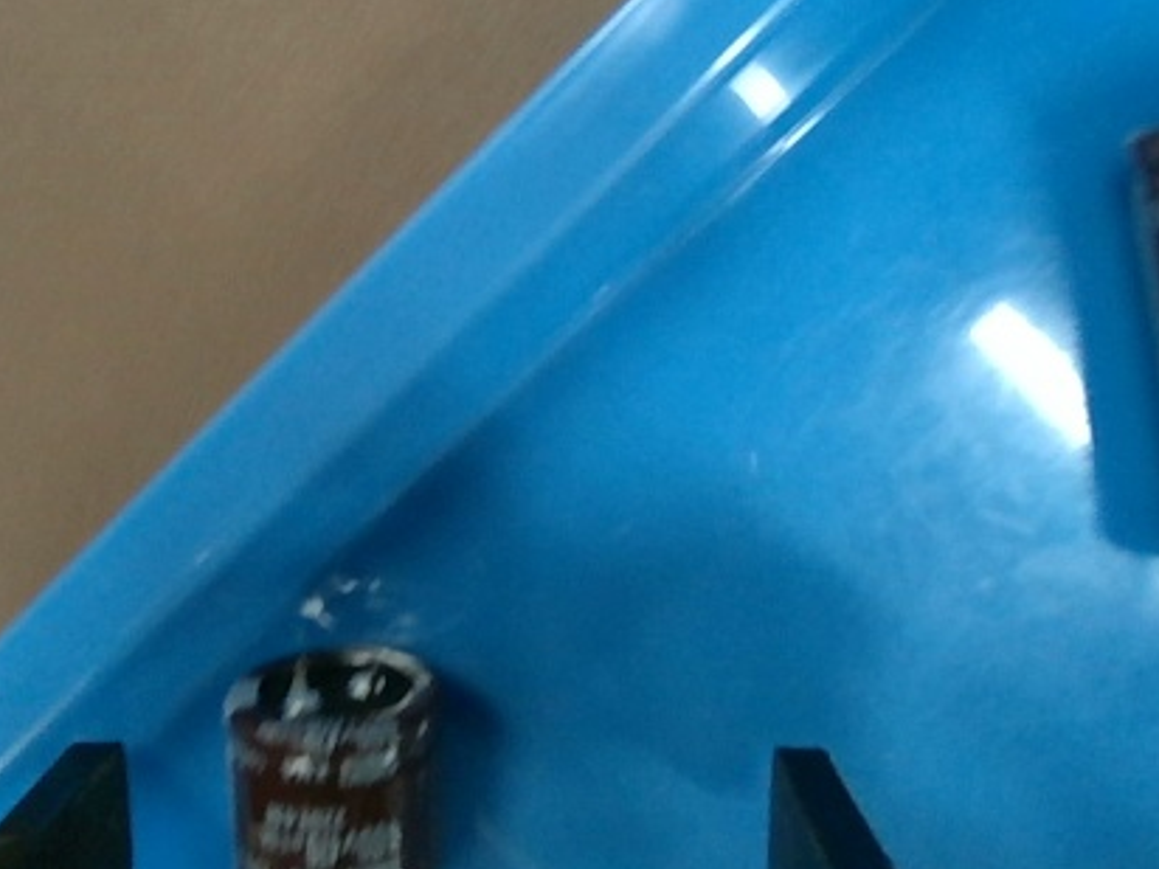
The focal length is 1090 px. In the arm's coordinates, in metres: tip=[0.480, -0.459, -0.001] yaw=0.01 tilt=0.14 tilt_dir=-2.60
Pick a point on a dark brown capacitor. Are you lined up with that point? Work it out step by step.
Dark brown capacitor: pixel (330, 732)
Going straight down, the gripper lands at: (449, 806)
Gap right in the picture ≈ -0.012 m
Gap up in the picture ≈ 0.021 m
Picture right, in the arm's axes = (cos(yaw), sin(yaw)) = (cos(0.01), sin(0.01)) = (1.000, 0.010)
Picture up, in the arm's axes = (-sin(yaw), cos(yaw)) = (-0.010, 1.000)
Move = gap right × picture right + gap up × picture up = -0.012 × (1.000, 0.010) + 0.021 × (-0.010, 1.000) = (-0.012, 0.021) m
Goal = tip + move = (0.480, -0.459) + (-0.012, 0.021) = (0.468, -0.438) m
Length of the move = √((-0.012)² + 0.021²) = 0.024 m
Lined up (within 0.02 m)? 0.024 ≥ 0.02, so no
